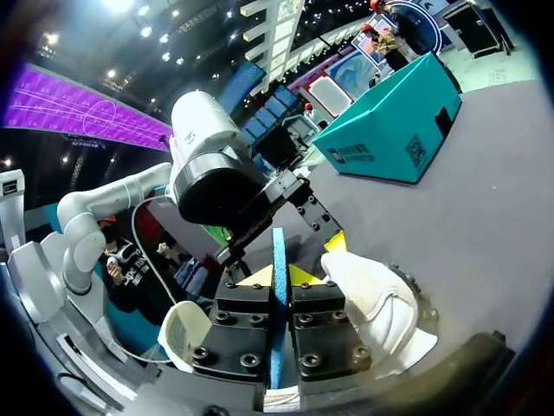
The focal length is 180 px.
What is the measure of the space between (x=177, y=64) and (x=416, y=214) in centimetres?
713.4

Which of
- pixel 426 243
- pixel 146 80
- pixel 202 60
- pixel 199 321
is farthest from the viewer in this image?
pixel 202 60

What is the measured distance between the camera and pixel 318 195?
0.605 meters

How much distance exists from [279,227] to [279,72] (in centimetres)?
873.6

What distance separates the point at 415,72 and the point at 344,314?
38.0 centimetres

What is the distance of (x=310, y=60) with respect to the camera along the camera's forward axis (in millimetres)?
6980

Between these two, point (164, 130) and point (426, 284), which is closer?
point (426, 284)

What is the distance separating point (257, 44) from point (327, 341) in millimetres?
8572

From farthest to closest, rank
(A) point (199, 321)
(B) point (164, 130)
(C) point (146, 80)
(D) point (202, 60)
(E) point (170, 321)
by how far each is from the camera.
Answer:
1. (B) point (164, 130)
2. (D) point (202, 60)
3. (C) point (146, 80)
4. (A) point (199, 321)
5. (E) point (170, 321)

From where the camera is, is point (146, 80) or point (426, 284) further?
point (146, 80)

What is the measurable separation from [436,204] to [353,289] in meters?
0.195

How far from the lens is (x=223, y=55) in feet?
17.133

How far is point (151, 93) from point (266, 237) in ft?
22.938

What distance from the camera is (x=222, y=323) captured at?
2.44 inches

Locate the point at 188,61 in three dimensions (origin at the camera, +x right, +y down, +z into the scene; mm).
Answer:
(-3234, -4786, 4454)

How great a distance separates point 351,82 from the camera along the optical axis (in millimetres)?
6486

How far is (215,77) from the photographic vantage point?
5.930 m

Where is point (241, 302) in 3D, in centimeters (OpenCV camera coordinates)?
(-1.8, 4.7, 7.3)

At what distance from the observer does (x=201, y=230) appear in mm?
4742

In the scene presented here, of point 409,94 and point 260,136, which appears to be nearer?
point 409,94

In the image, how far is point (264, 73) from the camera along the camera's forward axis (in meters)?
6.587

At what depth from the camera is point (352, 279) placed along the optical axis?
91mm

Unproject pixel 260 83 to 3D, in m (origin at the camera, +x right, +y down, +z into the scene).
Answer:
(-0.896, -5.145, 6.994)
